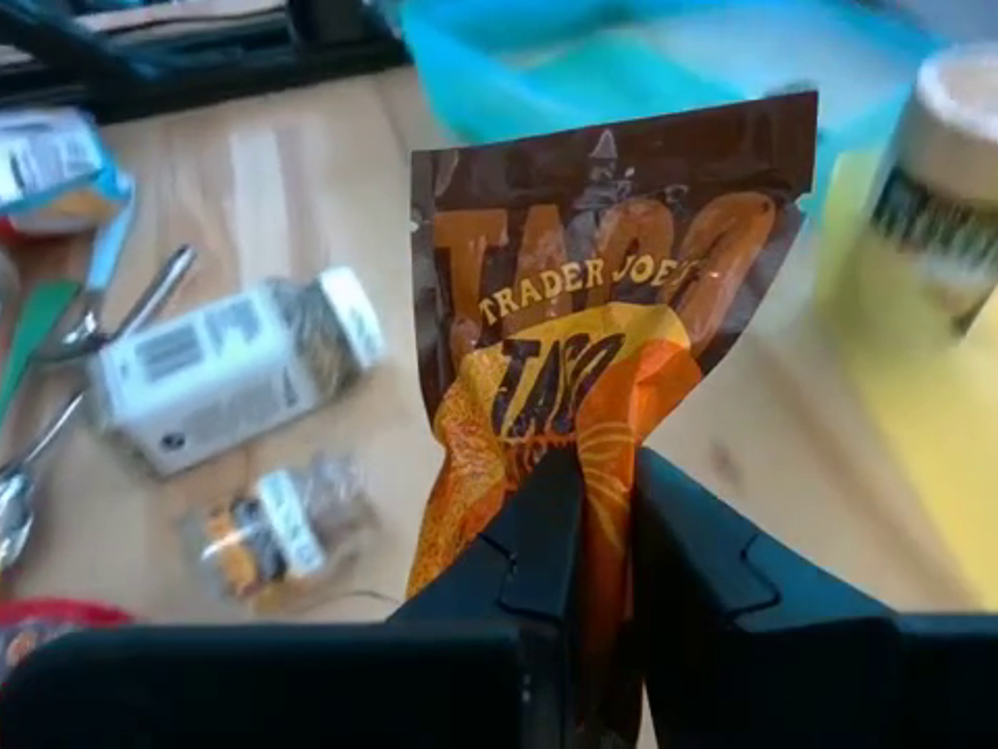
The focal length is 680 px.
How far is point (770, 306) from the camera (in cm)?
31.8
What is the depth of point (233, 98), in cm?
45.6
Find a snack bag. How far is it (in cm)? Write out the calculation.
Pixel: (603, 231)
Edges: (609, 650), (614, 126)
Apparent size = sqrt((614 - 609)**2 + (650 - 126)**2) = 524 px
Real size ~ 7.7 cm
Distance from the camera = focal length * real size / apparent size = 680 * 7.7 / 524 = 10.0 cm
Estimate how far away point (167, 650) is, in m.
0.035
